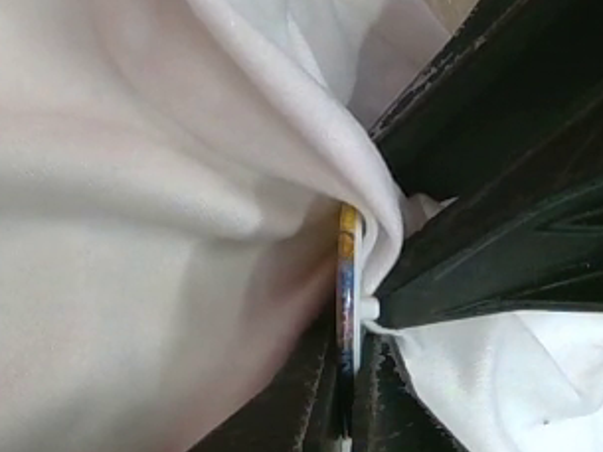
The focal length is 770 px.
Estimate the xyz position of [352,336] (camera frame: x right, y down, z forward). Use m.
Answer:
(0.009, 0.018, 0.127)

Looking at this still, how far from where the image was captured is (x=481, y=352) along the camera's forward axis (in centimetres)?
17.4

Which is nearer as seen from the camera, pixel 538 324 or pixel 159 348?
pixel 159 348

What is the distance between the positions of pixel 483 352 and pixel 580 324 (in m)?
0.04

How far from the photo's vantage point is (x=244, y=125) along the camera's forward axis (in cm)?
12.3

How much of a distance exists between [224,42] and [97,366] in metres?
0.05

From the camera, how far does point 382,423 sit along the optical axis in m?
0.09

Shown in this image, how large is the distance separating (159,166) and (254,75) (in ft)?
0.07

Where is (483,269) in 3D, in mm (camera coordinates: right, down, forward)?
(30, 7, 126)

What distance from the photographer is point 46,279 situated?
0.12m

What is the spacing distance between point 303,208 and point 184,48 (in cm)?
3.3

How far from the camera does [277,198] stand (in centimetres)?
13.2

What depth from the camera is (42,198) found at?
116 mm

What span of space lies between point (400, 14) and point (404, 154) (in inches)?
1.83

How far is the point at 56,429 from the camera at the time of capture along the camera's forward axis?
0.12 metres

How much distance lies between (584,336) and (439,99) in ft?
0.33

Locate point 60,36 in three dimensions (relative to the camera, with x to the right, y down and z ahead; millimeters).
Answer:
(-36, -29, 120)

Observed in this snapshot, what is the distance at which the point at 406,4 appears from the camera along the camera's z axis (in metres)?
0.18

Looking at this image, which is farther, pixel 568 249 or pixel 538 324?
pixel 538 324

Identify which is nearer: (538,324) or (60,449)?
(60,449)

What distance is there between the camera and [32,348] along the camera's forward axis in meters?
0.12
